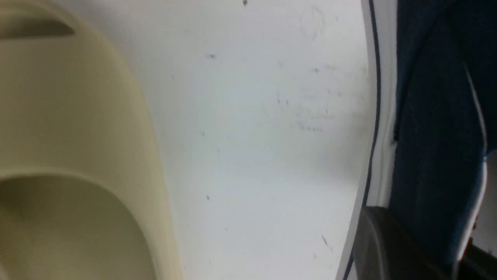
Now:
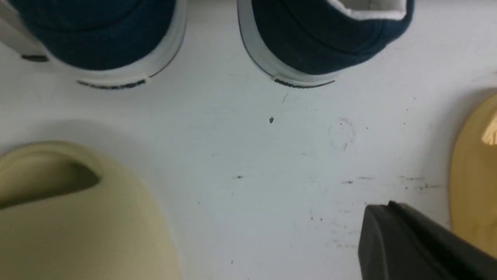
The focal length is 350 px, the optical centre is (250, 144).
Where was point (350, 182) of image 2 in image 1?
[316, 69]
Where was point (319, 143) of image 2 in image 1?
[290, 31]
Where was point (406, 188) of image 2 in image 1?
[366, 79]
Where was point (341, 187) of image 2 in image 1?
[308, 74]
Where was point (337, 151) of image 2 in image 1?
[307, 40]
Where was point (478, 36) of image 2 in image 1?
out of view
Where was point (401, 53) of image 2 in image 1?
out of view
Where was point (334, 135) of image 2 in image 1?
[305, 24]
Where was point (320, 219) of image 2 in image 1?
[286, 103]
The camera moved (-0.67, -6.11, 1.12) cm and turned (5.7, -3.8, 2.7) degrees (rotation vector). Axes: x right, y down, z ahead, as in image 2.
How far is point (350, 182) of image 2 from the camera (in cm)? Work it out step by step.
Match in image 1: (316, 69)
Lens distortion: small
Corrected for the turn = (316, 69) rotated by (-5.7, 3.8, -2.7) degrees = (336, 100)
Parallax in y = 100 - 182 = -82 px
Pixels from centre = 100 - 144 = -44 px
Depth = (focal length * move down - pixels from centre * move ahead) / parallax = (350 * (-6.11) - (-44) * 1.12) / (-82) = (-2138.5 - (-49.28)) / (-82) = -2089.22 / (-82) = 25.5 cm
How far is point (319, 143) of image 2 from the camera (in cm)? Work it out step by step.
Match in image 1: (290, 31)
Lens distortion: small
Corrected for the turn = (290, 31) rotated by (-5.7, 3.8, -2.7) degrees = (308, 65)
Parallax in y = 65 - 143 = -78 px
Pixels from centre = 65 - 144 = -79 px
Depth = (focal length * move down - pixels from centre * move ahead) / parallax = (350 * (-6.11) - (-79) * 1.12) / (-78) = (-2138.5 - (-88.48)) / (-78) = -2050.02 / (-78) = 26.3 cm
